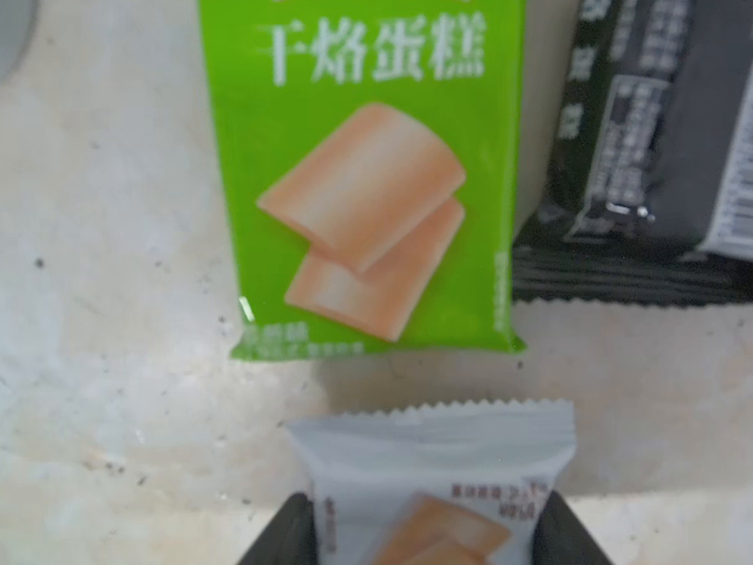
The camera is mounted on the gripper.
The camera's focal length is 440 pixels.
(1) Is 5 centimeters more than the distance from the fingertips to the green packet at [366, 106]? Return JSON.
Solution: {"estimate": false}
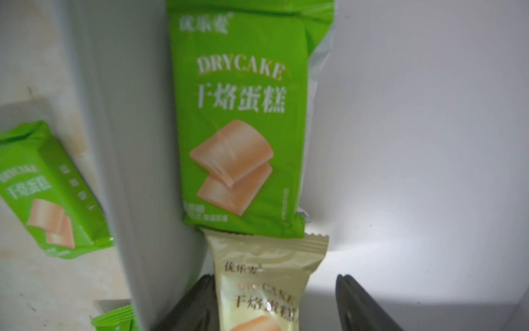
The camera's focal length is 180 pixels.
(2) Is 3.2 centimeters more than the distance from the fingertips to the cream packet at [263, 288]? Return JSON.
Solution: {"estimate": true}
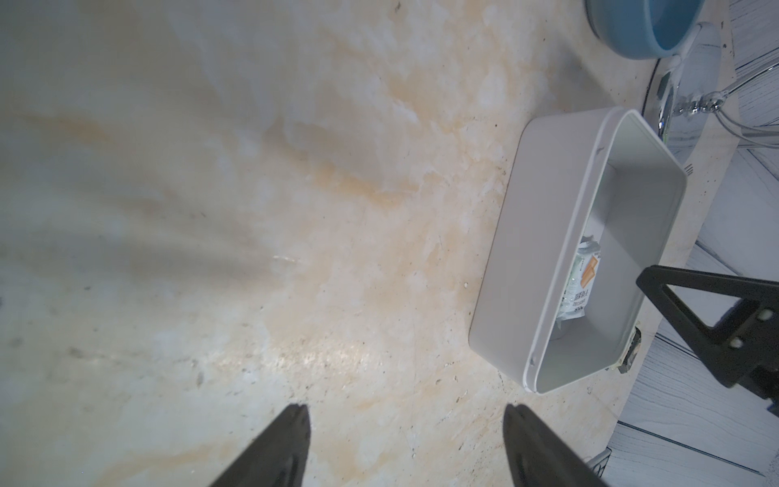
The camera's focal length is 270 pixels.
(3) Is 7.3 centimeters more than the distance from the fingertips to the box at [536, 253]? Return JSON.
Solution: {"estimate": false}
